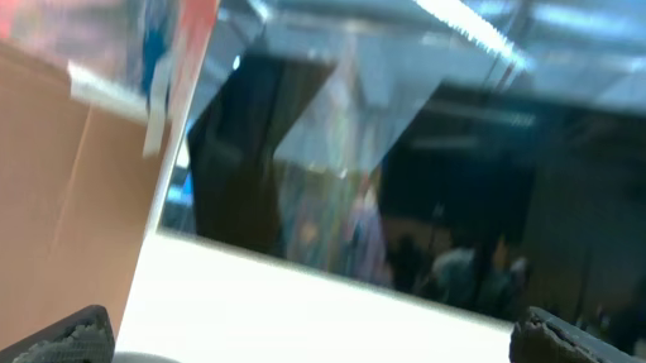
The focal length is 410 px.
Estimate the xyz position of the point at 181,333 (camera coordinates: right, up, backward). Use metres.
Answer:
(-0.271, -0.290, -0.770)

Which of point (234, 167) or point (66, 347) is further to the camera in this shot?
point (234, 167)

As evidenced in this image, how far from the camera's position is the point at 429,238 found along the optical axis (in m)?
0.786

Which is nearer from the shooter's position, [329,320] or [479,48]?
[329,320]

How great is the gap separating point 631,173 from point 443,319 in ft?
1.474

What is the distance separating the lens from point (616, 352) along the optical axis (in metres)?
0.072

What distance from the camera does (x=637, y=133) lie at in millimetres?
783

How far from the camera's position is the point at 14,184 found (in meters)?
0.529

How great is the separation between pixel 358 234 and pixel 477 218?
0.743ft

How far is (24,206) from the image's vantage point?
0.549 meters

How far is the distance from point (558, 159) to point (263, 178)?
57.6 cm

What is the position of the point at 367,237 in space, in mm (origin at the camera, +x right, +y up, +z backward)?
(85, -108, -799)

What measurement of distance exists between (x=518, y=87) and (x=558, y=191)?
0.217 meters

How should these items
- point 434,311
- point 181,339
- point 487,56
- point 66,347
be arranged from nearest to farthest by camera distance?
point 66,347 → point 434,311 → point 181,339 → point 487,56

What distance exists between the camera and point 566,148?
31.28 inches

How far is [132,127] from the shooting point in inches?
28.54

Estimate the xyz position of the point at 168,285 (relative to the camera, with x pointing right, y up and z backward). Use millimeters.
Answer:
(-304, -204, -795)

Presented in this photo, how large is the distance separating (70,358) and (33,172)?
23.37 inches

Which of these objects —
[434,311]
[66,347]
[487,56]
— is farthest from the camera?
[487,56]

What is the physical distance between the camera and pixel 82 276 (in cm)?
66.7

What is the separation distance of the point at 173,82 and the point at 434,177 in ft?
1.806

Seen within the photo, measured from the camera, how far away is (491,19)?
0.864 m

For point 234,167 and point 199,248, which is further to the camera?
point 234,167
